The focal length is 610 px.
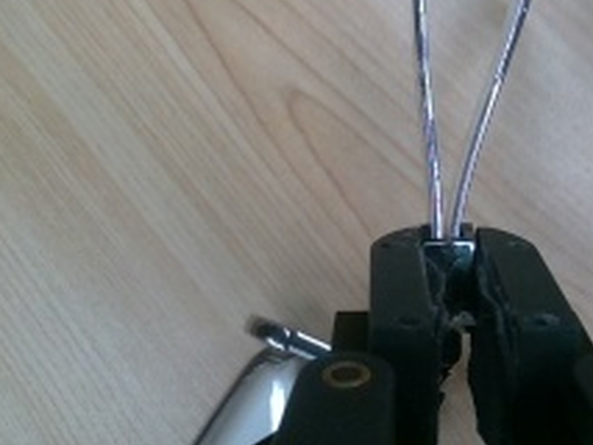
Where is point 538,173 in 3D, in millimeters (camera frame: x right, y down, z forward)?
(53, -11, 126)

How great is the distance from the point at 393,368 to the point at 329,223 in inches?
2.57

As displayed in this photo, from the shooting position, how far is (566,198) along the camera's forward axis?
0.406 ft

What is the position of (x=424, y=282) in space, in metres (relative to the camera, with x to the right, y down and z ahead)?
(0.019, 0.009, 0.089)

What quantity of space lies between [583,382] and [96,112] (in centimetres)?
13.5

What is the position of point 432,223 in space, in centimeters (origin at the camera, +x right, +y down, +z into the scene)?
(2.8, 0.0, 11.9)

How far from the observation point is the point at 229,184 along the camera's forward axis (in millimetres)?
149

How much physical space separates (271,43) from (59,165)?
0.061m

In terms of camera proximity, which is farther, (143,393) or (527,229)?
(143,393)

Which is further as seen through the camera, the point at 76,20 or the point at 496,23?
the point at 76,20

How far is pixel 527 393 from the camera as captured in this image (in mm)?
74

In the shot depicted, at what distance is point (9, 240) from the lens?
0.164 meters

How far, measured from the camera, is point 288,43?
0.149 m

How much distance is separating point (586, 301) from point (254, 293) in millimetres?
74

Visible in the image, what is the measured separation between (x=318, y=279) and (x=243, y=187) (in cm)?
2.9

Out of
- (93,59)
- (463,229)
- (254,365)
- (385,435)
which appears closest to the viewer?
(385,435)

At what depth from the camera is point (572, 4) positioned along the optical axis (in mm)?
129

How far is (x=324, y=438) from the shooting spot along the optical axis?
6.2 cm

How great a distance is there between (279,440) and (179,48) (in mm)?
119

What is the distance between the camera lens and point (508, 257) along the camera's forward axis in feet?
0.301

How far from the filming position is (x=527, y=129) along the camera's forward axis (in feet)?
0.421

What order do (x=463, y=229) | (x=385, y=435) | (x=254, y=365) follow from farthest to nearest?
(x=254, y=365), (x=463, y=229), (x=385, y=435)

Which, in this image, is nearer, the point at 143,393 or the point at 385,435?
the point at 385,435
